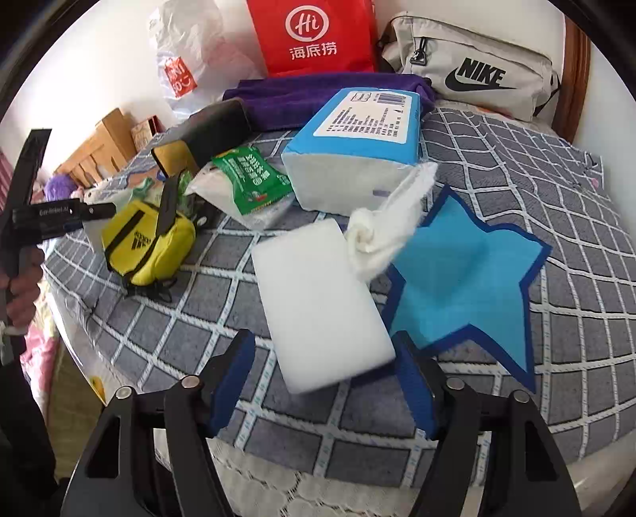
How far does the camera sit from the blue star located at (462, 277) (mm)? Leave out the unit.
134
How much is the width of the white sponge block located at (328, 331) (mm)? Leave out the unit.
49
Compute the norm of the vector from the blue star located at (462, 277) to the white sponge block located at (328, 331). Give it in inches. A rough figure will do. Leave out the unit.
4
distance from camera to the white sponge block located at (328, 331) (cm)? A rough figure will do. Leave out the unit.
11
